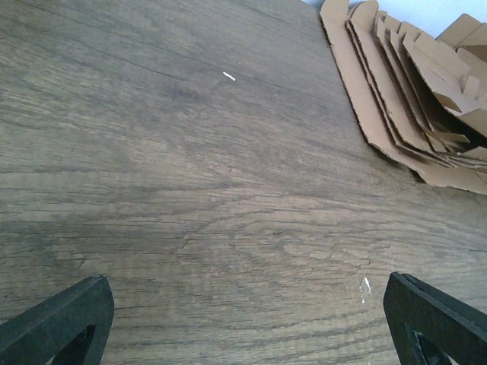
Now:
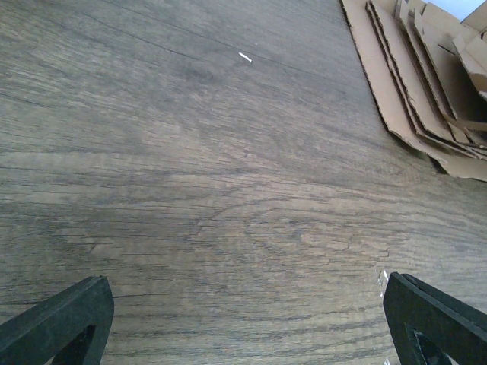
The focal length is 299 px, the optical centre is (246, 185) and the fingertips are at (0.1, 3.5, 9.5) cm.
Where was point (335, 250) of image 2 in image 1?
[317, 259]
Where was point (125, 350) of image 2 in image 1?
[114, 362]
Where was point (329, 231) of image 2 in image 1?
[311, 241]
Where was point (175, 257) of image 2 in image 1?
[162, 270]
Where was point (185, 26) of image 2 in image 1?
[171, 48]
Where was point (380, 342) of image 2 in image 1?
[362, 347]
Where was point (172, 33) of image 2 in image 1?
[158, 56]
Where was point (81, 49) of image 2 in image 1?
[71, 73]
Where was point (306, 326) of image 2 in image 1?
[289, 334]
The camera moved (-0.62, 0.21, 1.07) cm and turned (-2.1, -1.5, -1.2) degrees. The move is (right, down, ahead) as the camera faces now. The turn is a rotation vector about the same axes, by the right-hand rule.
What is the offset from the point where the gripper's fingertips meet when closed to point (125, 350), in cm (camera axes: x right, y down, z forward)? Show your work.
Match in image 1: (114, 362)
Lens distortion: small
Corrected for the turn = (114, 362) rotated by (2.1, 1.5, 1.2) degrees = (122, 343)
Parallax in y = 343 - 350 = -7 px, too small to triangulate
Estimated depth ≈ 14.5 cm
Right of the camera ≈ -5.9 cm
Down from the camera ≈ 8.2 cm
From the fingertips = (right, down, depth) - fingertips = (-5.9, 8.2, 14.5) - (0.1, 3.5, 9.5) = (-6.0, 4.7, 5.0) cm
Would closing now pinch that exact spot? no
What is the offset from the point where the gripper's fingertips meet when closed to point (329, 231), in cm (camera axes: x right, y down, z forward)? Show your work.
Match in image 1: (311, 241)
Lens distortion: small
Corrected for the turn = (311, 241) rotated by (2.1, 1.5, 1.2) degrees = (318, 231)
Parallax in x = 318 - 329 = -11 px
Pixels from centre = 318 - 246 = 72 px
Depth = (focal length × move right - pixels from centre × move ahead) / parallax = (299 × (-0.62) - 72 × 1.07) / (-11) = (-185.38 - 77.04) / (-11) = -262.42 / (-11) = 23.9 cm
Right of the camera = (x - centre x) × depth / focal length = (329 - 246) × 23.9 / 299 = 6.6 cm
Down from the camera = (y - centre y) × depth / focal length = (231 - 185) × 23.9 / 299 = 3.7 cm
From the fingertips = (right, down, depth) - fingertips = (6.6, 3.7, 23.9) - (0.1, 3.5, 9.5) = (6.5, 0.2, 14.4) cm
Would closing now pinch that exact spot? no
